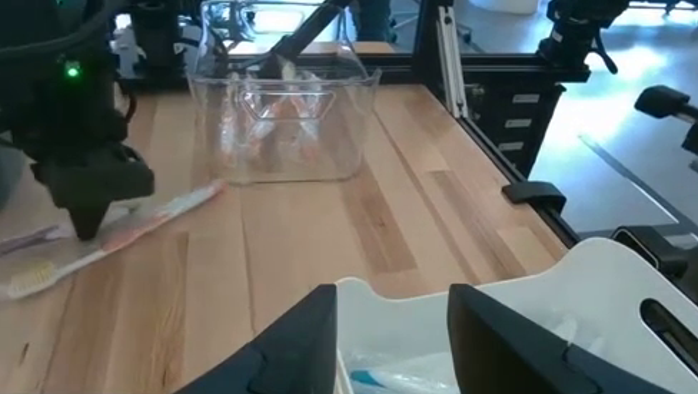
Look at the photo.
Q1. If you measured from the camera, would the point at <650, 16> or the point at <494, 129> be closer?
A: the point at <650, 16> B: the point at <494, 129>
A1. B: the point at <494, 129>

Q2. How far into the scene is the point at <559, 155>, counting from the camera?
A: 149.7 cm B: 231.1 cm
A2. B: 231.1 cm

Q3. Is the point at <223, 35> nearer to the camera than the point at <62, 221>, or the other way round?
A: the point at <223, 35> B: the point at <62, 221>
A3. B: the point at <62, 221>

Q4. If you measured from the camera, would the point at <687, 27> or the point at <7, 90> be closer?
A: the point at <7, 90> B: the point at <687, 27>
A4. A: the point at <7, 90>

